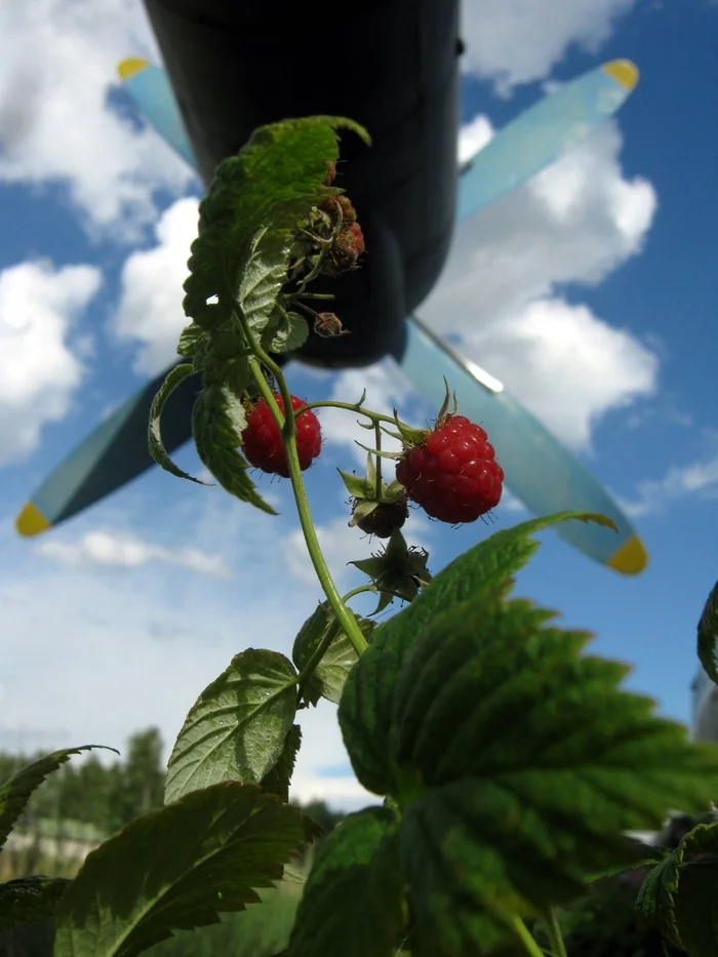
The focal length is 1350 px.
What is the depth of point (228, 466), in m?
0.191
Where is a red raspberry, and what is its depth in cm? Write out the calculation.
Pixel: (453, 473)
Edges: (436, 430), (473, 521)
Span in pixels = √((473 - 436)² + (521 - 430)²) = 98 px
Physical span ≈ 1.8 cm
Distance = focal length · physical span / span in pixels = 1350 · 1.8 / 98 = 24.8 cm
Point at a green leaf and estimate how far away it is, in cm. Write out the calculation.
Pixel: (408, 627)
Edges: (345, 744), (562, 512)
Span in pixels = √((562 - 345)² + (744 - 512)²) = 318 px
Physical span ≈ 4.0 cm
Distance = focal length · physical span / span in pixels = 1350 · 4.0 / 318 = 17.0 cm
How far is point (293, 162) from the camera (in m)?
0.183
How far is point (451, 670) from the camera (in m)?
0.153
